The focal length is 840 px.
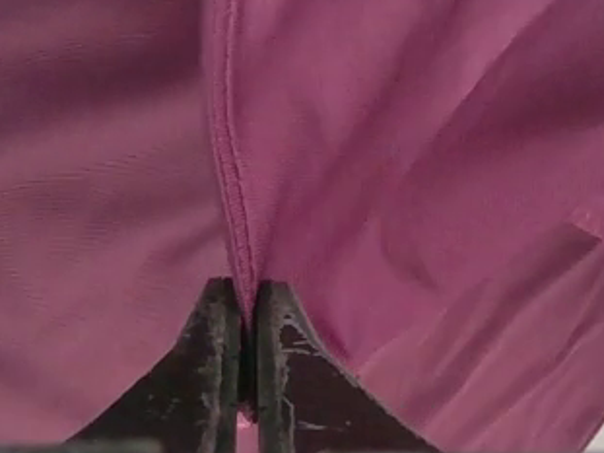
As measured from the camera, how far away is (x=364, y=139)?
0.253 metres

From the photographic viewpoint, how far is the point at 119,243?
225mm

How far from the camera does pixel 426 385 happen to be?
36.8cm

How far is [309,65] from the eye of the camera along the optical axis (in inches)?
8.88

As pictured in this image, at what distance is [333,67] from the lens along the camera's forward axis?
231 mm

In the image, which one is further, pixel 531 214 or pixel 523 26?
pixel 531 214

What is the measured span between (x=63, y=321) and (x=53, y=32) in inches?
3.31

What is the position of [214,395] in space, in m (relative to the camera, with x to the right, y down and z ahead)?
(-0.010, 0.018, 0.090)

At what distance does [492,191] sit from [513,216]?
19 millimetres

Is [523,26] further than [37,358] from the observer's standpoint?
Yes

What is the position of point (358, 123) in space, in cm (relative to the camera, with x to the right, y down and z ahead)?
(1.6, -3.1, 24.8)

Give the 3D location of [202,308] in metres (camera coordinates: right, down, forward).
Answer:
(-0.015, 0.012, 0.122)

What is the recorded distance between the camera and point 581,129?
0.306 metres

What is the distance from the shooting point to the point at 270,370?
0.099 m

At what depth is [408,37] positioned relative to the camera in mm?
243

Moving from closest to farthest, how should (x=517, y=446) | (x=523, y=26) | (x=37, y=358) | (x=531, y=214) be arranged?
(x=37, y=358) → (x=523, y=26) → (x=531, y=214) → (x=517, y=446)

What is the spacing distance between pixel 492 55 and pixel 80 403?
167mm

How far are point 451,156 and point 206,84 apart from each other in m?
0.107

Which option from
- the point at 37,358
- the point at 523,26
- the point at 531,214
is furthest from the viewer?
the point at 531,214

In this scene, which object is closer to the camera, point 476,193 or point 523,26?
point 523,26

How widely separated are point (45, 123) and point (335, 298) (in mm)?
127

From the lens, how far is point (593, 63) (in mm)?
295

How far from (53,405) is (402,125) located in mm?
134
